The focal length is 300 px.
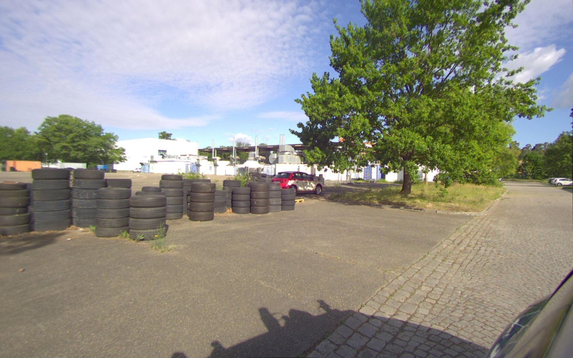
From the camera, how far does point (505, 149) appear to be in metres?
32.5

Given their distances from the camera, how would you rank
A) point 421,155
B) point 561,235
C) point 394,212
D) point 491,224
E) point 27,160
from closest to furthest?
1. point 561,235
2. point 491,224
3. point 394,212
4. point 421,155
5. point 27,160

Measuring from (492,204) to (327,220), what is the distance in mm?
11047

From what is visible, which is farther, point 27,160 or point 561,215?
point 27,160

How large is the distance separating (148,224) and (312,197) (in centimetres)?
1179

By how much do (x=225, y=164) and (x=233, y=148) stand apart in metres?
6.72

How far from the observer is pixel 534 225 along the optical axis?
29.7 feet

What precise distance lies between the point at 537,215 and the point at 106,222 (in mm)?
14641

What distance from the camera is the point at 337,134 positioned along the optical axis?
13219 mm

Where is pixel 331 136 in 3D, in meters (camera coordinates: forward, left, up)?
(15.58, -2.56, 1.98)

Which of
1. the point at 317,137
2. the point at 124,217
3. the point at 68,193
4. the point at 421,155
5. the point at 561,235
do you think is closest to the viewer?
the point at 124,217

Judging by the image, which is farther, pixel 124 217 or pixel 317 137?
pixel 317 137

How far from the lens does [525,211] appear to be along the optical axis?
12968 mm

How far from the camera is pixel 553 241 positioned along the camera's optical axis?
271 inches

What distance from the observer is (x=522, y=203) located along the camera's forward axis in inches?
653

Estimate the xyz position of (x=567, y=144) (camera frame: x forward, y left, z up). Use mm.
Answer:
(51123, -49155, 5107)

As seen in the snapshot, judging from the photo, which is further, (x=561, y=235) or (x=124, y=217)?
(x=561, y=235)

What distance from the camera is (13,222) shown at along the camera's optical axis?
5893 mm

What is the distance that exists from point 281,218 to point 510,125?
28985 mm

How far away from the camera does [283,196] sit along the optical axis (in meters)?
11.2

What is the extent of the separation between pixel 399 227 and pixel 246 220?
166 inches

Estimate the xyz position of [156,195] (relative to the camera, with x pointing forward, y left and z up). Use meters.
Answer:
(6.08, 2.58, -0.39)

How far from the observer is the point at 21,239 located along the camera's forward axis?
560cm
